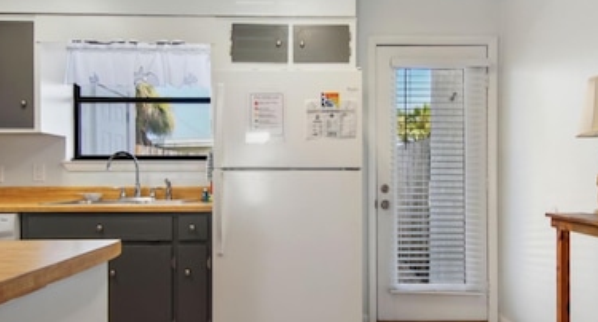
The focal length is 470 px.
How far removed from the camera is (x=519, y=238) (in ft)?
10.3

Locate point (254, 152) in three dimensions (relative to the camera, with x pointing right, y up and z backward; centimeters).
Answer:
(-26, 5, -274)

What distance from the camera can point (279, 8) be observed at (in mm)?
3180

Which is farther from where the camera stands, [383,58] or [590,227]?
[383,58]

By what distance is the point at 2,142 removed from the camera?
11.4ft

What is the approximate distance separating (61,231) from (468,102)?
116 inches

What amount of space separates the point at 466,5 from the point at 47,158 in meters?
3.33

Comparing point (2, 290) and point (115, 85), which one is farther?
point (115, 85)

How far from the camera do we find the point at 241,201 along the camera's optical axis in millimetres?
2742

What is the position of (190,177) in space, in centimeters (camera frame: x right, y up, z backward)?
(-80, -12, -348)

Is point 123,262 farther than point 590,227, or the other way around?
point 123,262

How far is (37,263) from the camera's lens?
0.91 metres

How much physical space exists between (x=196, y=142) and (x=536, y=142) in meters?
2.38

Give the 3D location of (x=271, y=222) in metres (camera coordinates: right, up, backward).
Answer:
(-0.16, -0.36, -2.73)

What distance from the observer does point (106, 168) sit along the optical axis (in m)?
3.46

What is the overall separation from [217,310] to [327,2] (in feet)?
6.92

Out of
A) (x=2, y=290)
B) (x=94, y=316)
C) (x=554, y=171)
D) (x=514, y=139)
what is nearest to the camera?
(x=2, y=290)

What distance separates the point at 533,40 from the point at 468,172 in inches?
40.8

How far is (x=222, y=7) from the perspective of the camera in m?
3.21

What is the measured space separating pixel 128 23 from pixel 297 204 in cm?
173

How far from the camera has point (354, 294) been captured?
8.95 ft

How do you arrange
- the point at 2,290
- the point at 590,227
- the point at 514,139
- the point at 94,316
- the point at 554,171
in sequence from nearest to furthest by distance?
the point at 2,290 → the point at 94,316 → the point at 590,227 → the point at 554,171 → the point at 514,139

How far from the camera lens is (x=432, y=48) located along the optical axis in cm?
353
